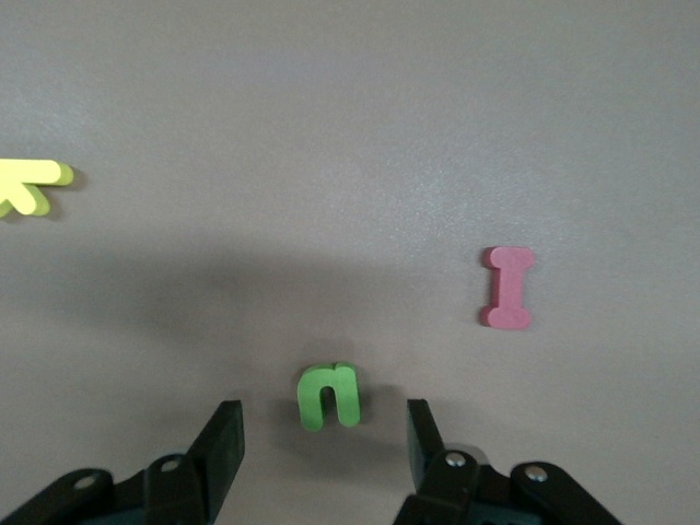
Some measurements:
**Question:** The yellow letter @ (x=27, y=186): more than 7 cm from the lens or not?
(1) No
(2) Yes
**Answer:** (2)

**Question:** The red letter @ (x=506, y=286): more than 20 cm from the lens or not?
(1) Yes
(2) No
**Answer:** (2)

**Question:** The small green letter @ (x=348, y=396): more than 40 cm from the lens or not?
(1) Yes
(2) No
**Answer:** (2)

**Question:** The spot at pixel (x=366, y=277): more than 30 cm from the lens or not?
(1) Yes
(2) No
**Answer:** (2)

